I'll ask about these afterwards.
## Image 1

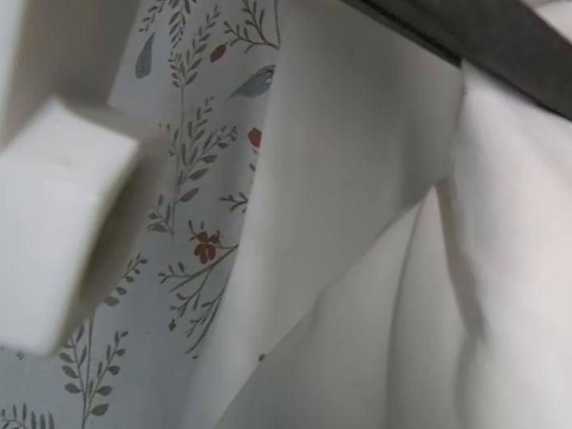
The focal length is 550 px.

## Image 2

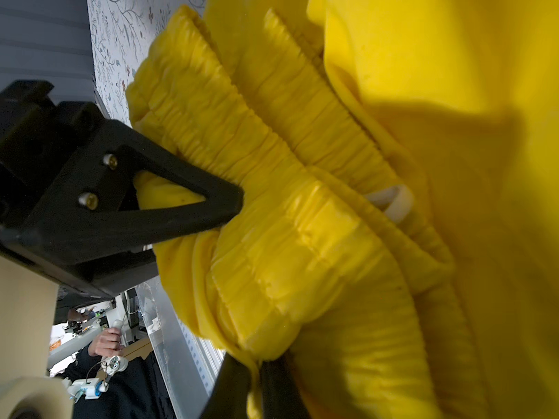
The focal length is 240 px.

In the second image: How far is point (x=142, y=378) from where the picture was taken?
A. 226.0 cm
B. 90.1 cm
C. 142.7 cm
B
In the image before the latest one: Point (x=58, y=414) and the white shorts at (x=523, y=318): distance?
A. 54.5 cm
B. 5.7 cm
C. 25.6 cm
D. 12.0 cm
C
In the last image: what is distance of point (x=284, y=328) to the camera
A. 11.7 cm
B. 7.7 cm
B
